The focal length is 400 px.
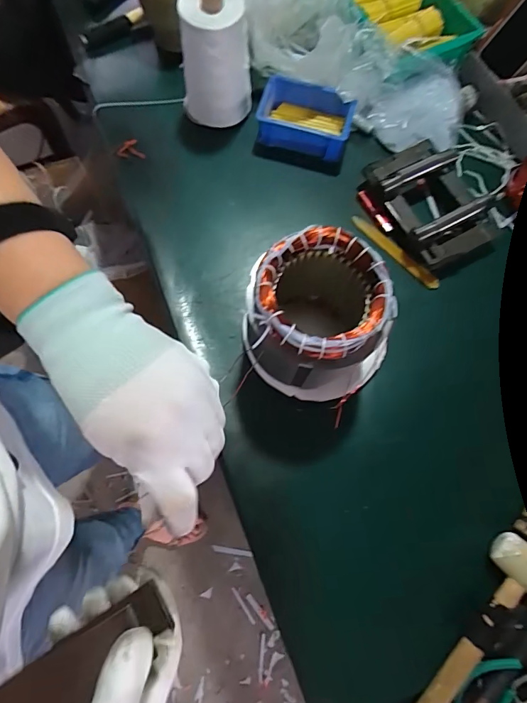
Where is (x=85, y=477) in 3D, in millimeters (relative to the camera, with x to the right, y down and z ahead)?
(-535, 379, 1195)

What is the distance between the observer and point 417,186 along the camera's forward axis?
633 millimetres

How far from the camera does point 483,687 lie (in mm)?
441

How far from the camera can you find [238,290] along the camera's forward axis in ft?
1.888

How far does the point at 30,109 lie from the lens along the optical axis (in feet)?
3.532

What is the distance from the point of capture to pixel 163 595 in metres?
0.264

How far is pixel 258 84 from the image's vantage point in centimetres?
65.2

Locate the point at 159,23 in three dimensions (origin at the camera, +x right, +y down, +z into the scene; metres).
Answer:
(-0.170, -0.536, 0.650)

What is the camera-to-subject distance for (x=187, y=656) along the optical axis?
1.084m

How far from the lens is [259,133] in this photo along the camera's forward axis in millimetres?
628

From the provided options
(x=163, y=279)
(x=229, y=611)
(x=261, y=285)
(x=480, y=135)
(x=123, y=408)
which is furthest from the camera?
(x=229, y=611)

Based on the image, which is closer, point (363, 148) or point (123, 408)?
point (123, 408)

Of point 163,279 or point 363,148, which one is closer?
point 163,279

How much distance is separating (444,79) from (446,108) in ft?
0.203

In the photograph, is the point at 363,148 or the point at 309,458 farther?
the point at 363,148

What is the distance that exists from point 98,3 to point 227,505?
1197 mm

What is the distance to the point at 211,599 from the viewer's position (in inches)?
44.91

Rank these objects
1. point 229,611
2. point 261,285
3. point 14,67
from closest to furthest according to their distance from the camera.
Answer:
point 261,285, point 14,67, point 229,611

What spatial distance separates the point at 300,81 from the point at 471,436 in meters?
0.605

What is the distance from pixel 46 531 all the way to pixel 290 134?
60.7 cm

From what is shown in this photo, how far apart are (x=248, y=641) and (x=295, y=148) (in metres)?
1.237

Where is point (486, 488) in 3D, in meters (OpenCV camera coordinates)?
(0.328, 0.202, 0.585)

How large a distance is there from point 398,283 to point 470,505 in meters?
0.345
